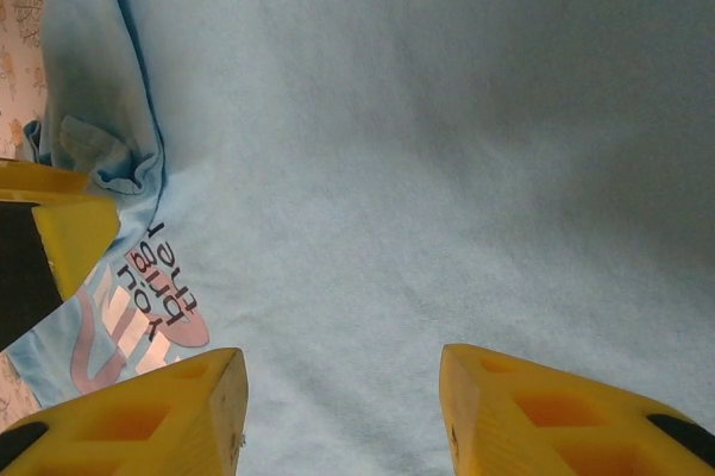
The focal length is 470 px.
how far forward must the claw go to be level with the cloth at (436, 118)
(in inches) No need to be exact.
Approx. 2 in.

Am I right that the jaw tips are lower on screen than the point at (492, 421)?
No.

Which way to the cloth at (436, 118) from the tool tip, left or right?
Right.

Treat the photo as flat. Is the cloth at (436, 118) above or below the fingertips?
Above.

